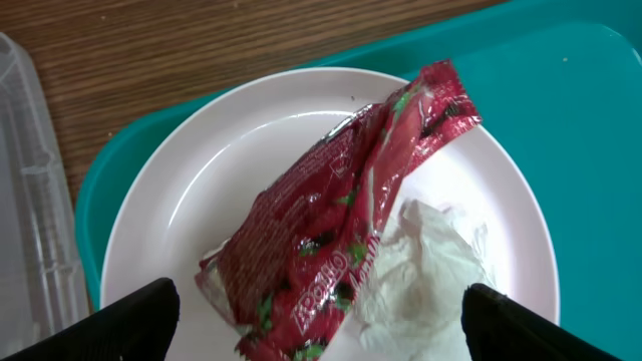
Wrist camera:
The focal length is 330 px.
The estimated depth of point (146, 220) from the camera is 13.8 cm.
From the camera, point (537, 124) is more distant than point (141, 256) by 3.0 cm.
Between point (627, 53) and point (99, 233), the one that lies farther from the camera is point (627, 53).
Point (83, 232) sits 13.8 cm from the camera.
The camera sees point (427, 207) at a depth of 15.0 cm.
